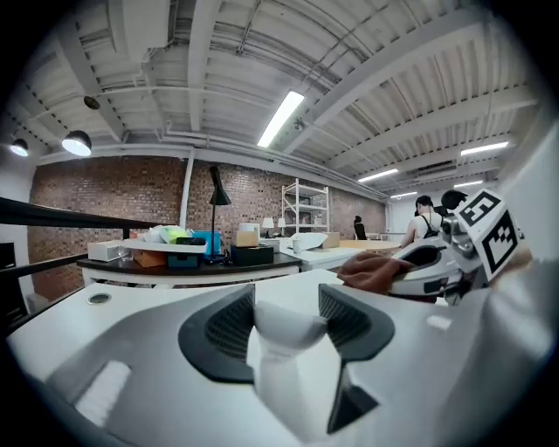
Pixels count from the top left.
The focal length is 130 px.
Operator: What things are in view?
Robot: A gripper, a white table, a brown cloth, a black lamp, boxes, white shelves, a person and another device with black-and-white markers.
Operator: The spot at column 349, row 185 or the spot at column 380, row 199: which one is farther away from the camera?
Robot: The spot at column 380, row 199.
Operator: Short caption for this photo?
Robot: Robot gripper's view of a brick-walled workspace
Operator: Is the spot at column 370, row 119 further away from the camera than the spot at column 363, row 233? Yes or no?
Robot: No.
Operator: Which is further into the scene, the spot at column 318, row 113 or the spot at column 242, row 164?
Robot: The spot at column 242, row 164.
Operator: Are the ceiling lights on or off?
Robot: On
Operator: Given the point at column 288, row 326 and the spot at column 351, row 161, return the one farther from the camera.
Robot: The spot at column 351, row 161.
